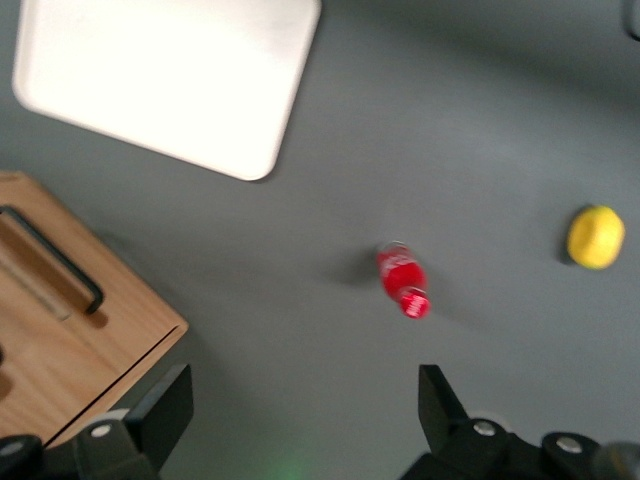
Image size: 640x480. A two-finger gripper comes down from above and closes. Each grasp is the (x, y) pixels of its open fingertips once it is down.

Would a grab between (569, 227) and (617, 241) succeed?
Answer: Yes

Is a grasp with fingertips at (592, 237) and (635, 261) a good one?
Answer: No

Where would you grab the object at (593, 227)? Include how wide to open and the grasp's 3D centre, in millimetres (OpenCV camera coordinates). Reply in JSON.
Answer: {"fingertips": [[577, 209], [623, 230]], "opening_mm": 72, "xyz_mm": [382, -29, 529]}

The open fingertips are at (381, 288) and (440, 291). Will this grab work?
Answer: Yes

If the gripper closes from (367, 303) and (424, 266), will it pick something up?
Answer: No

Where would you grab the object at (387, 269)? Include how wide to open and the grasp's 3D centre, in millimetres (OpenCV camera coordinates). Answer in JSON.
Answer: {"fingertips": [[381, 289], [439, 292]], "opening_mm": 63, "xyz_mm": [94, 55, 420]}

